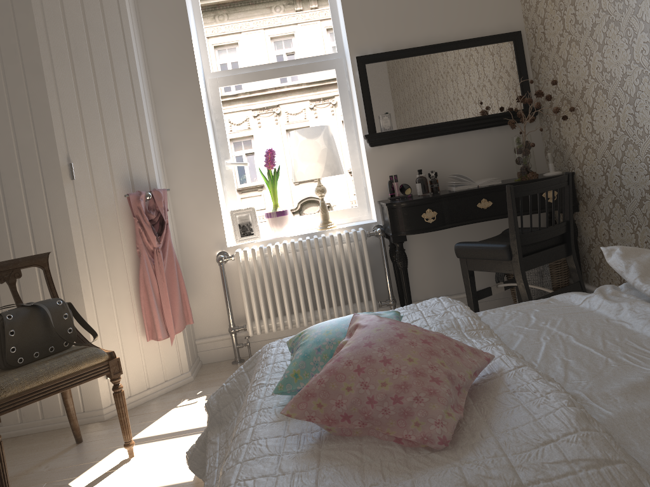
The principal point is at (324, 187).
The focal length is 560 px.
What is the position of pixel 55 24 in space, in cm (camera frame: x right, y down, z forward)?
(-138, -83, 286)

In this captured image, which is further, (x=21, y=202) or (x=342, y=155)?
(x=342, y=155)

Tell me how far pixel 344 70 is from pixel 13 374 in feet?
8.48

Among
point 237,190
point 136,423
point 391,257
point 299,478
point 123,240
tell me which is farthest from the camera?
point 237,190

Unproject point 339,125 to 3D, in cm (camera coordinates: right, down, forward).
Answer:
(10, -42, 376)

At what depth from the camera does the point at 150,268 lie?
119 inches

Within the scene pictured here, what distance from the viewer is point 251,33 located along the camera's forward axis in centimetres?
376

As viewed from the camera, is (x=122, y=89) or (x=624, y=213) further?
(x=122, y=89)

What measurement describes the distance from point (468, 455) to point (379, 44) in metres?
2.89

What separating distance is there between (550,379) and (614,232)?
6.58 ft

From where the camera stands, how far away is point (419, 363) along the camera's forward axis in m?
1.14

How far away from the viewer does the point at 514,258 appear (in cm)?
255

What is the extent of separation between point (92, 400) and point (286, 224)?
4.75ft

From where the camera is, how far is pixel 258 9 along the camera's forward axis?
12.3 ft

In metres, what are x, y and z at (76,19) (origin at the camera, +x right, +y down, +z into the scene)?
(-1.31, -0.88, 2.94)

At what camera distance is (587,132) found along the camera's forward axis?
300 centimetres

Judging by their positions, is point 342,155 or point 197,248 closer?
point 197,248

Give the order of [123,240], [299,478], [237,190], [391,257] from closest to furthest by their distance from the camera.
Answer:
[299,478]
[123,240]
[391,257]
[237,190]

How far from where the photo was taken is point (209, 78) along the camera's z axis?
3.71m

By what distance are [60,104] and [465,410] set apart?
250 centimetres

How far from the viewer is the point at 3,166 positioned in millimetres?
2792

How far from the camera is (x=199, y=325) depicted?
3.49 metres

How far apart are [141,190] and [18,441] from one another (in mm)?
1365
